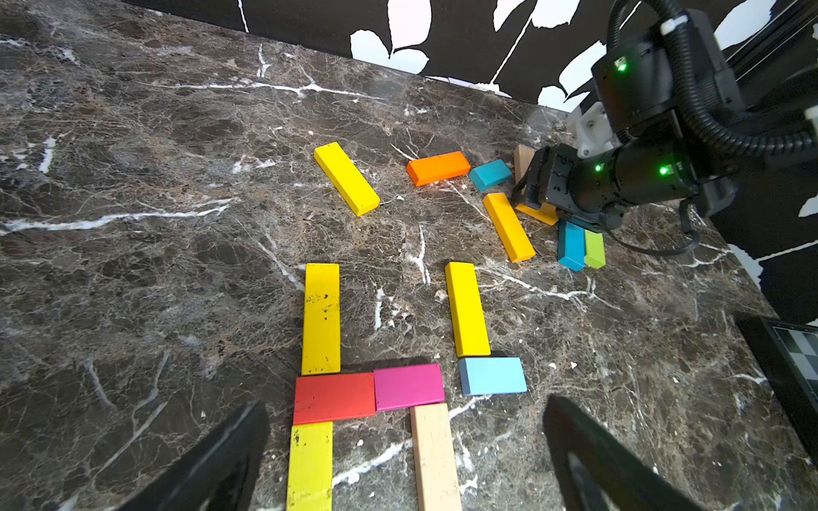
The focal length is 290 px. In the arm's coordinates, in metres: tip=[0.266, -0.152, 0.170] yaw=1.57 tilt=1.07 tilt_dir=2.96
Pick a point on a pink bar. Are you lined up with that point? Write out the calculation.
Pink bar: at (407, 387)
Going straight down, the gripper lands at: (340, 429)
Offset right in the image: about 0.050 m
Offset up in the image: about 0.028 m
Image right, in the arm's axes = (cos(yaw), sin(yaw)) = (cos(1.57), sin(1.57)) = (0.001, 1.000)
Image up, in the arm's axes = (-sin(yaw), cos(yaw)) = (-1.000, 0.001)
Move = offset right * image right + offset up * image up = 0.050 * (0.001, 1.000) + 0.028 * (-1.000, 0.001) = (-0.028, 0.050) m
New position = tip + move = (0.266, -0.152) + (-0.028, 0.050) = (0.238, -0.102) m
Length of the move = sqrt((-0.028)^2 + 0.050^2) = 0.057 m
Lined up (within 0.02 m)? 0.057 >= 0.02, so no
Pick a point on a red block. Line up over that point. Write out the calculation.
Red block: at (330, 396)
Going straight down, the gripper lands at: (340, 429)
Offset right in the image: about -0.011 m
Offset up in the image: about 0.020 m
Image right, in the arm's axes = (cos(yaw), sin(yaw)) = (cos(1.57), sin(1.57)) = (0.001, 1.000)
Image up, in the arm's axes = (-sin(yaw), cos(yaw)) = (-1.000, 0.001)
Move = offset right * image right + offset up * image up = -0.011 * (0.001, 1.000) + 0.020 * (-1.000, 0.001) = (-0.020, -0.011) m
New position = tip + move = (0.266, -0.152) + (-0.020, -0.011) = (0.246, -0.163) m
Length of the move = sqrt((-0.020)^2 + (-0.011)^2) = 0.023 m
Lined up before the move (within 0.02 m)? 0.023 >= 0.02, so no
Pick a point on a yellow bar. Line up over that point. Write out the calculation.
Yellow bar: at (333, 160)
Going straight down, the gripper lands at: (340, 429)
Offset right in the image: about -0.037 m
Offset up in the image: about 0.246 m
Image right, in the arm's axes = (cos(yaw), sin(yaw)) = (cos(1.57), sin(1.57)) = (0.001, 1.000)
Image up, in the arm's axes = (-sin(yaw), cos(yaw)) = (-1.000, 0.001)
Move = offset right * image right + offset up * image up = -0.037 * (0.001, 1.000) + 0.246 * (-1.000, 0.001) = (-0.246, -0.037) m
New position = tip + move = (0.266, -0.152) + (-0.246, -0.037) = (0.020, -0.189) m
Length of the move = sqrt((-0.246)^2 + (-0.037)^2) = 0.249 m
Lined up before the move (within 0.02 m)? 0.249 >= 0.02, so no
